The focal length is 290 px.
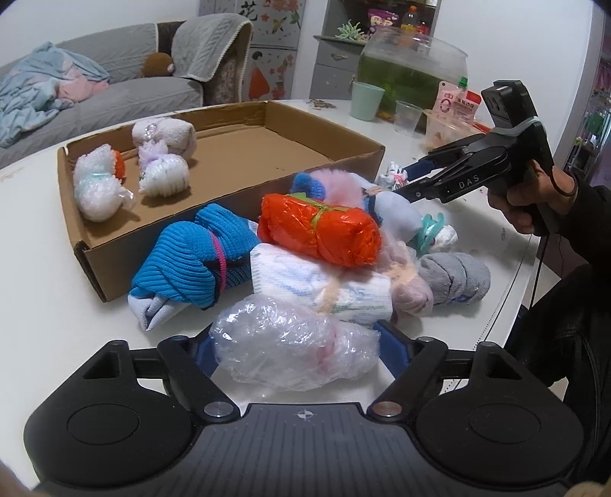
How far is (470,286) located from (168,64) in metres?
1.640

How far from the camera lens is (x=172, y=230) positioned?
0.150 metres

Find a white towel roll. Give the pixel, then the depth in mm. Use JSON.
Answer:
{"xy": [325, 287], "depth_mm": 143}

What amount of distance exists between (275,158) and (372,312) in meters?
0.256

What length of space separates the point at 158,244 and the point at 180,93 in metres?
1.146

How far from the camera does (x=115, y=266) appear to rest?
0.480 ft

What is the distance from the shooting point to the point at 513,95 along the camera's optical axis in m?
0.184

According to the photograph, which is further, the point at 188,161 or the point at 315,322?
the point at 188,161

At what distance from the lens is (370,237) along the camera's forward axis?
14.3 cm

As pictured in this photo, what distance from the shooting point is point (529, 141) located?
16.9 cm

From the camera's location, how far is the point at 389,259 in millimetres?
168

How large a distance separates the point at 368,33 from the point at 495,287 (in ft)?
4.969

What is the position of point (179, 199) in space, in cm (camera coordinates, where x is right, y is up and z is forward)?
(-11.9, 5.5, 24.4)

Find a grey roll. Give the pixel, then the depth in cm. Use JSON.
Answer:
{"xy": [455, 279], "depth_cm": 17.7}

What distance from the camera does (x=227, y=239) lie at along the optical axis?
0.160m

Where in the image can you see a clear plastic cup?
(409, 117)

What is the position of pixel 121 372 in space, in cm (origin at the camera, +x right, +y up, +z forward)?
(-5.5, -3.4, 6.7)

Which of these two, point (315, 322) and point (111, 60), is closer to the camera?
point (315, 322)

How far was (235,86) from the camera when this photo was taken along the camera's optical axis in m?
1.143

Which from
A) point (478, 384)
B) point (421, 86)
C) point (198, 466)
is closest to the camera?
point (198, 466)

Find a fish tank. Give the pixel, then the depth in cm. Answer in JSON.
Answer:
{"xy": [412, 73], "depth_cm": 52.3}
